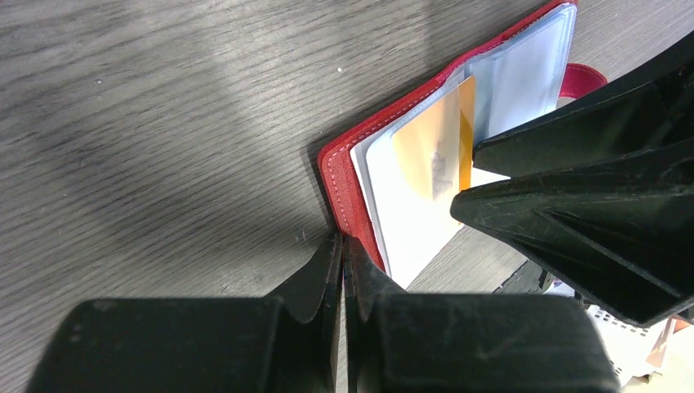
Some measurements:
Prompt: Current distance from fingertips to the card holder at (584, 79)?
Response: 17.1 centimeters.

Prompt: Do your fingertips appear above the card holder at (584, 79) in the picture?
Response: No.

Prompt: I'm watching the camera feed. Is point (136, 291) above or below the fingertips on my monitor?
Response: Below.

